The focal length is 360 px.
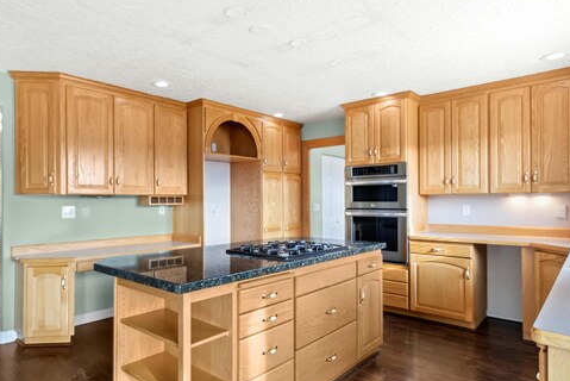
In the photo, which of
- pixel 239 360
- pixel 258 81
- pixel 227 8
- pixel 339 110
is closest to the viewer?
pixel 239 360

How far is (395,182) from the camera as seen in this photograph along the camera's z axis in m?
4.08

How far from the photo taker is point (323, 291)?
233 cm

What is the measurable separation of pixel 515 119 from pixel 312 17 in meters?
2.44

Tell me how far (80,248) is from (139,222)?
29.0 inches

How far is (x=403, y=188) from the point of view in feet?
13.2

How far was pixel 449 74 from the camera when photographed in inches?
139

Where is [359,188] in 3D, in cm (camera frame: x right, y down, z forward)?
(88, -1, 437)

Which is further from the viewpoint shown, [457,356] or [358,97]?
[358,97]

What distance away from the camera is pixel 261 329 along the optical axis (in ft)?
6.11

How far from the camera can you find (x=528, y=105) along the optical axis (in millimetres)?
3600

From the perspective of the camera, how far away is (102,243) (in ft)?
12.6

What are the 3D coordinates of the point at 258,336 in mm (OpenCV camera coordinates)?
(-137, 756, 1845)

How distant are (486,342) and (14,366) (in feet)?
12.9

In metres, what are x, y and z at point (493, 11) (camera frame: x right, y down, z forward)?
(1.29, -1.11, 2.39)

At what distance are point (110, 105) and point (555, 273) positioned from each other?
14.2 feet

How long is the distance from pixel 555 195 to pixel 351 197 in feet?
6.47

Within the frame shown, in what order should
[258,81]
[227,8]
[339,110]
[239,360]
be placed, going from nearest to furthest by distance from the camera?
1. [239,360]
2. [227,8]
3. [258,81]
4. [339,110]

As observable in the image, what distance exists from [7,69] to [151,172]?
1.53 meters

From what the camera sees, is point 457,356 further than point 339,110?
No

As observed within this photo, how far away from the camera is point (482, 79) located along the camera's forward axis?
366cm

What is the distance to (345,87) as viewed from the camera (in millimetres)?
3841

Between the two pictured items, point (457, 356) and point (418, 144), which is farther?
point (418, 144)
